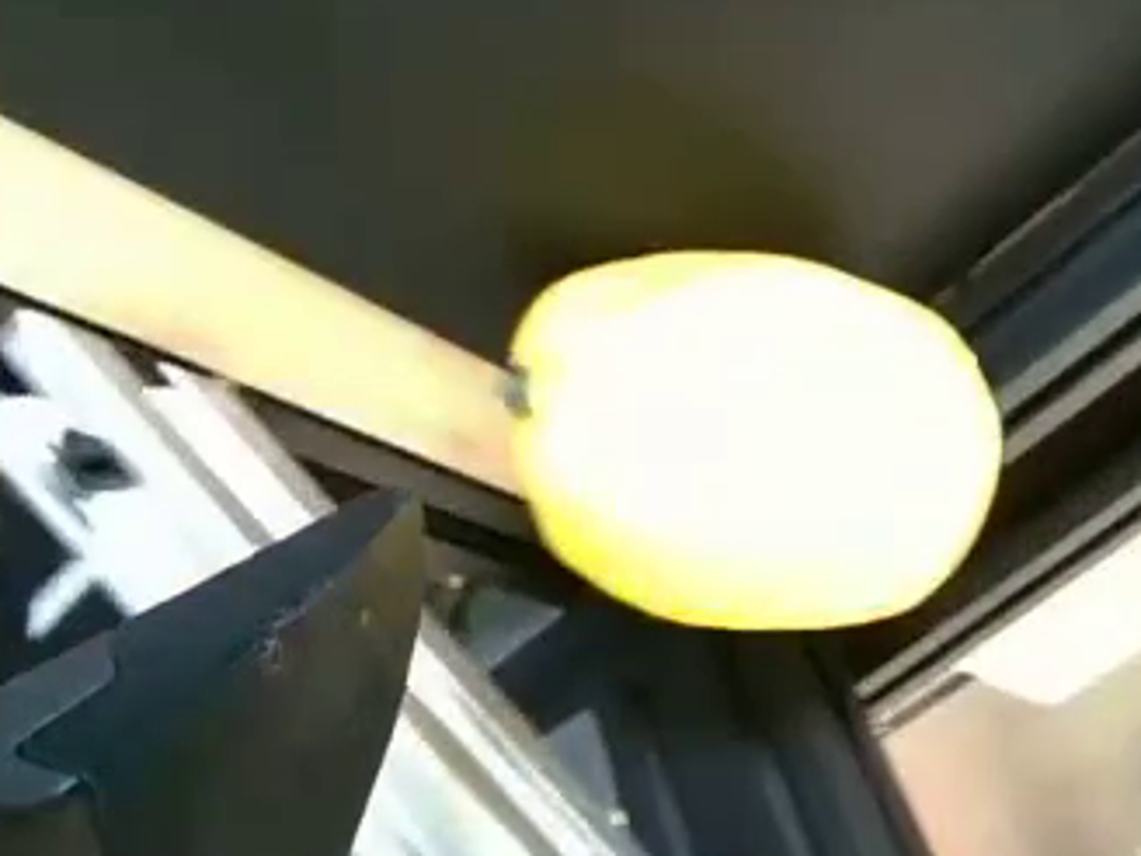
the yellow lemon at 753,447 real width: 6.5 centimeters
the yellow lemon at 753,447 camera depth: 14.3 centimeters
